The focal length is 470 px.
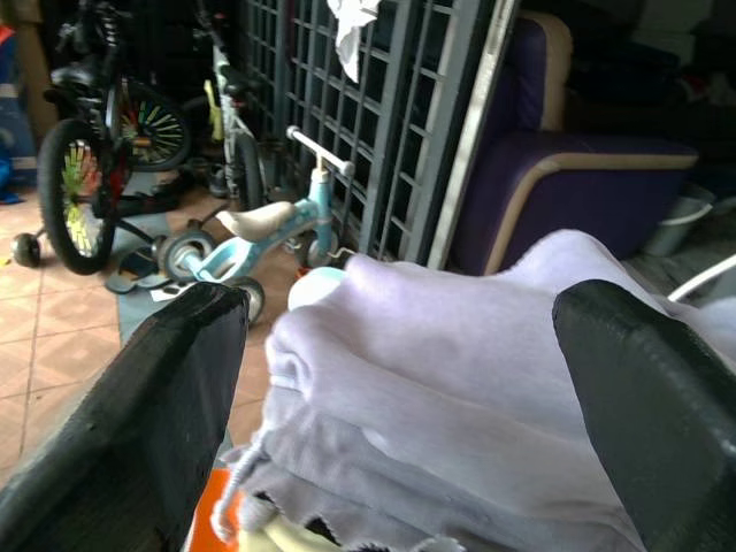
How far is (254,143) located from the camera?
1.456 m

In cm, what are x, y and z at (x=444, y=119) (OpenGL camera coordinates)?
(18.1, 35.3, -109.3)

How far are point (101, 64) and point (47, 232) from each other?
21.97 inches

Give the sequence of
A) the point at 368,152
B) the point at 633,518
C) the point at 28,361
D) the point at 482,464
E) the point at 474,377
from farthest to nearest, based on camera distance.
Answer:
the point at 368,152
the point at 28,361
the point at 474,377
the point at 482,464
the point at 633,518

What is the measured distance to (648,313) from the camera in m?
0.078

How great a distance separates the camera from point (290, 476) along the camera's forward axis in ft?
0.570

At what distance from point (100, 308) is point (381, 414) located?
4.346 ft

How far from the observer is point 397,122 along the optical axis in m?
1.218

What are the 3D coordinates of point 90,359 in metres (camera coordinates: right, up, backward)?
(-0.669, -0.219, -1.115)

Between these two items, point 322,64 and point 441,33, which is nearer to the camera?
point 441,33

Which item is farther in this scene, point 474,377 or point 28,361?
point 28,361

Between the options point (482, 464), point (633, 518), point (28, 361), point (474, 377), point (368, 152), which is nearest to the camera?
point (633, 518)

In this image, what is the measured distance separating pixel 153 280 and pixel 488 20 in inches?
44.12

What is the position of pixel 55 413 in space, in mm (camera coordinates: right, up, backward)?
(-673, -312, -997)

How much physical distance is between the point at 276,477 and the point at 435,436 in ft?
0.223

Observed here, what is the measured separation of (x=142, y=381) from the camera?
6.2cm

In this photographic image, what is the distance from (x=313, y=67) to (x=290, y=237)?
619 mm

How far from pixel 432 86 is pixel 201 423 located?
1211mm

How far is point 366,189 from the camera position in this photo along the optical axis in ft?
4.628

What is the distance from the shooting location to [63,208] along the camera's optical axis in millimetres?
1164

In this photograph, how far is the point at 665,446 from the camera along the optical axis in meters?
0.068

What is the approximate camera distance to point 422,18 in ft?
3.579

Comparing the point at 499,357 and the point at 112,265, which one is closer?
the point at 499,357
